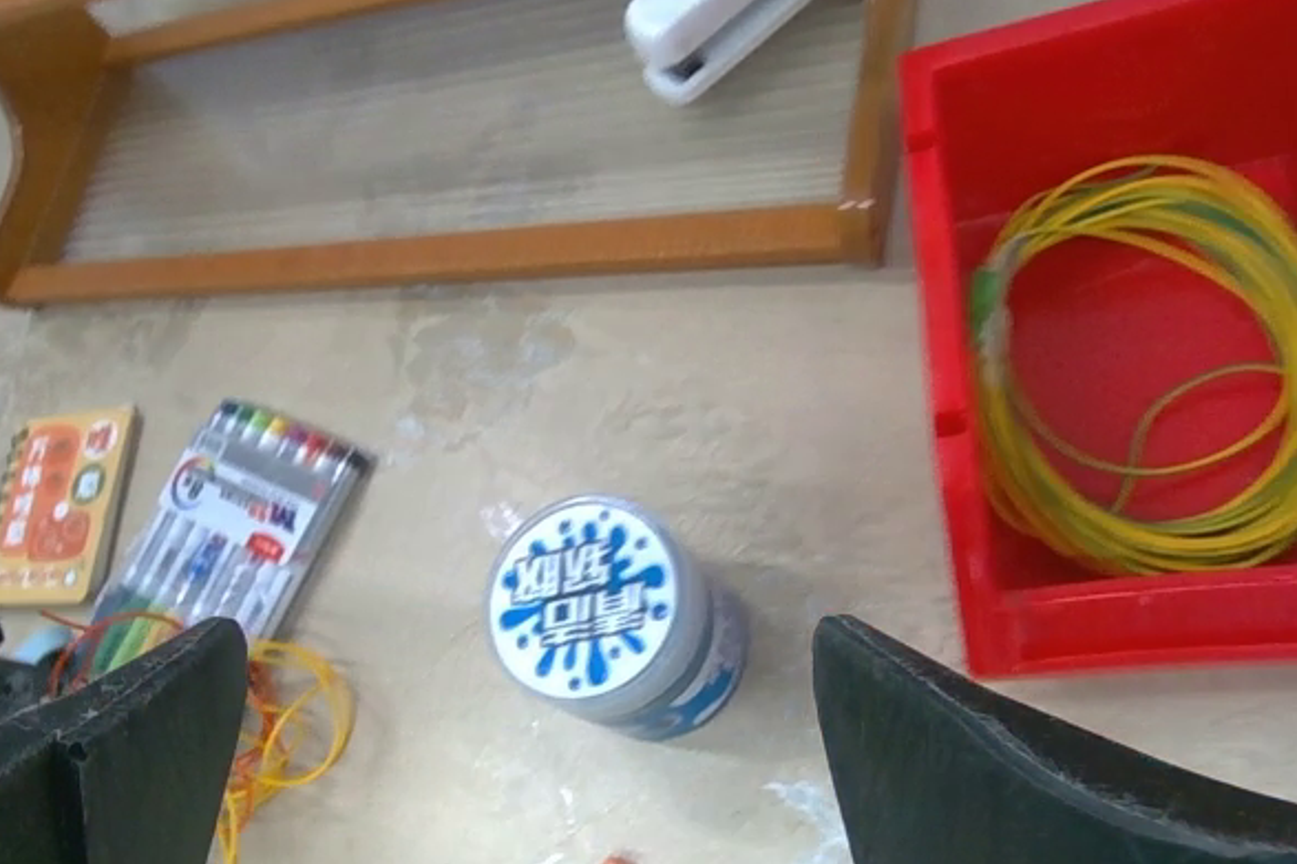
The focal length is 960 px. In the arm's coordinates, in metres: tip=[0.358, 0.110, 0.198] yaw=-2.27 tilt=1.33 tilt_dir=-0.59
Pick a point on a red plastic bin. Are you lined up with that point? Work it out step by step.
Red plastic bin: at (1282, 82)
Spot straight below the gripper: (783, 792)
Offset right in the image ~ 0.171 m
Offset up in the image ~ 0.178 m
Image right, in the arm's axes = (cos(yaw), sin(yaw)) = (cos(-2.27), sin(-2.27)) = (-0.644, -0.765)
Image up, in the arm's axes = (-sin(yaw), cos(yaw)) = (0.765, -0.644)
Move = offset right * image right + offset up * image up = 0.171 * (-0.644, -0.765) + 0.178 * (0.765, -0.644) = (0.026, -0.245) m
Goal = tip + move = (0.358, 0.110) + (0.026, -0.245) = (0.384, -0.135) m
Length of the move = sqrt(0.026**2 + (-0.245)**2) = 0.246 m
Lined up (within 0.02 m)? 0.246 >= 0.02, so no
